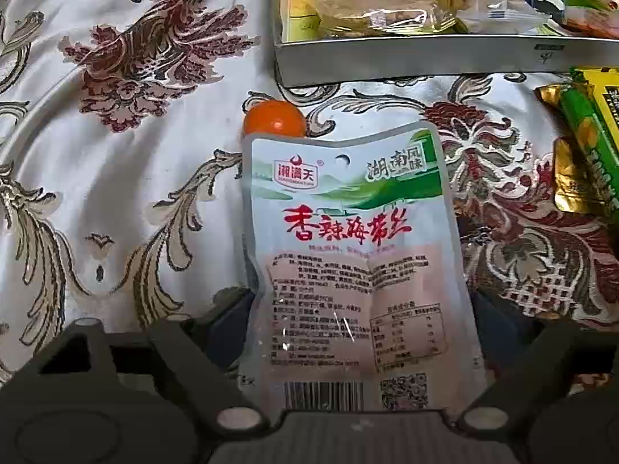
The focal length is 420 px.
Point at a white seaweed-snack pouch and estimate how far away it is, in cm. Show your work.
Location: (354, 254)
Edges: (254, 271), (463, 266)
Apparent size = sqrt((463 - 254)^2 + (271 - 266)^2) = 209 px
Physical size: about 7.9 cm
Distance from the camera = focal length * physical size / apparent size = 420 * 7.9 / 209 = 15.9 cm
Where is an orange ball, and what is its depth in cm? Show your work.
Location: (272, 118)
Edges: (244, 117), (304, 119)
Apparent size = sqrt((304 - 244)^2 + (119 - 117)^2) = 60 px
Physical size: about 3.3 cm
Distance from the camera = focal length * physical size / apparent size = 420 * 3.3 / 60 = 23.1 cm
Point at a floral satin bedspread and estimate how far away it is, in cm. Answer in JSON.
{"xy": [75, 96], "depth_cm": 19.8}
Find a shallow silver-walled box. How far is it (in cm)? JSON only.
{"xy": [473, 59], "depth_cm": 26.4}
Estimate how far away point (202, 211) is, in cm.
19.1
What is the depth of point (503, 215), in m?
0.214
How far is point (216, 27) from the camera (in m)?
0.293
